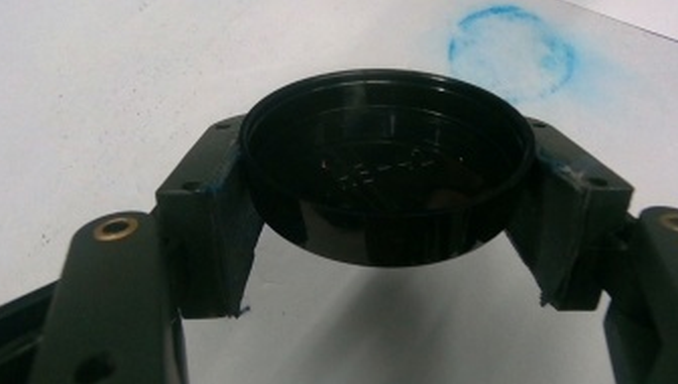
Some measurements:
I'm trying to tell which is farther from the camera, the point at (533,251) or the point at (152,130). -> point at (152,130)
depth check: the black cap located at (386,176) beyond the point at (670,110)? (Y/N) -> N
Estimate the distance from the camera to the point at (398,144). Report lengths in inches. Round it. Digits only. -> 4
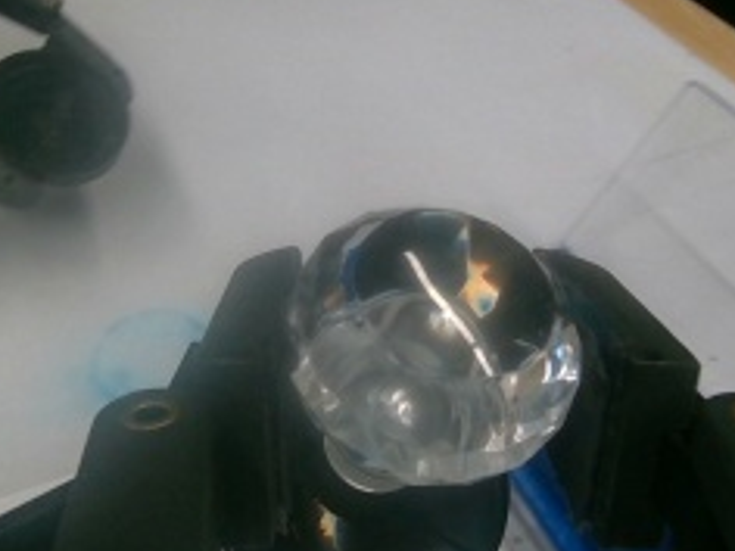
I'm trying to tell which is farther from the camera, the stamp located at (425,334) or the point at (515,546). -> point at (515,546)
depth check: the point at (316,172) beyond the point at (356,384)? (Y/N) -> Y
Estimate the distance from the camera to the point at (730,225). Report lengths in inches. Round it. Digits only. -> 10
